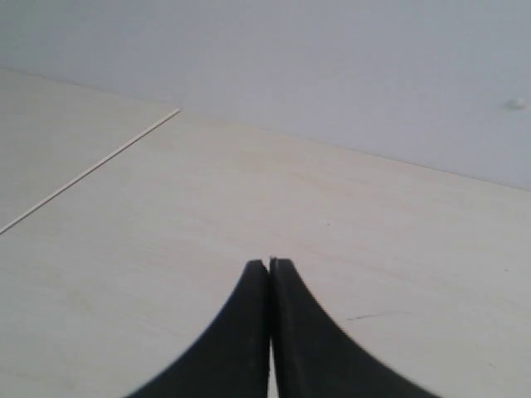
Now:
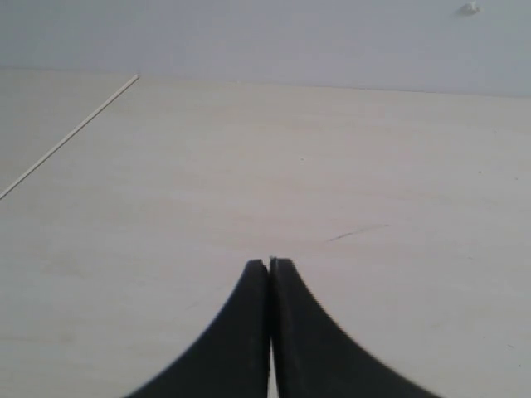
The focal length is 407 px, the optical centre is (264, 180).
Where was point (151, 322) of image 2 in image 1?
hidden
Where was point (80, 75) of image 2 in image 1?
[124, 101]
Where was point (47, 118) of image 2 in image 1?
[86, 140]
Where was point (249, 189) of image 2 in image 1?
[274, 248]
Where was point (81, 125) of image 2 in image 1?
[118, 152]
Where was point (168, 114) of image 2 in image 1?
[203, 154]
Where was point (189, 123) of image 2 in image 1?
[222, 168]
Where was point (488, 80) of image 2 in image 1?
[523, 176]
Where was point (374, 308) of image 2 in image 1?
out of view
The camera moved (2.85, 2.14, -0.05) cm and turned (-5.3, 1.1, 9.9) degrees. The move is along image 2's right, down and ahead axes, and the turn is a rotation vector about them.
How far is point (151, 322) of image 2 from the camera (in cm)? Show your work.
Same point in image 1: hidden, so can't triangulate
Depth by eye ≈ 31.4 cm
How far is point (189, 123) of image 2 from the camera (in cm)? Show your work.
Same point in image 1: (222, 168)
Lens distortion: small
With the camera's turn undone = (222, 168) rotated by (5.3, -1.1, -9.9) degrees = (209, 138)
Disparity in x = 209 - 189 = 20 px
Pixels from centre = 209 - 264 = -55 px
Depth = (focal length · move right - pixels from centre · move ahead) / disparity = (407 · 2.85 - (-55) · (-0.05)) / 20 = (1159.95 - 2.75) / 20 = 1157.2 / 20 = 57.9 cm
